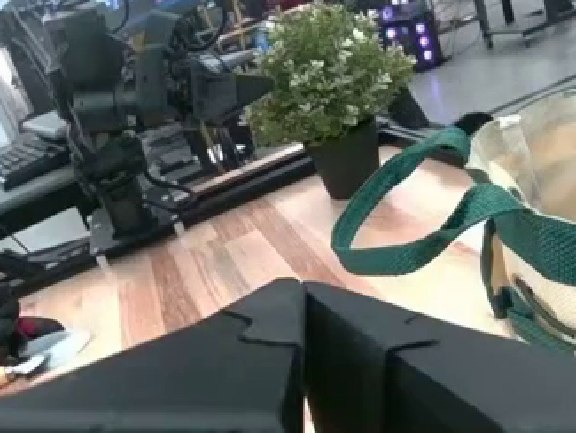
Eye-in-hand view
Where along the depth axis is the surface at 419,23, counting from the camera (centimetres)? 499.1
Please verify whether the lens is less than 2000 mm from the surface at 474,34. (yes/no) No
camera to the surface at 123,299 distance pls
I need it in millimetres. 624
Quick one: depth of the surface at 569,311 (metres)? 0.188
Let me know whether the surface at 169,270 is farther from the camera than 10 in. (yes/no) Yes
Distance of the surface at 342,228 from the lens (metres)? 0.285
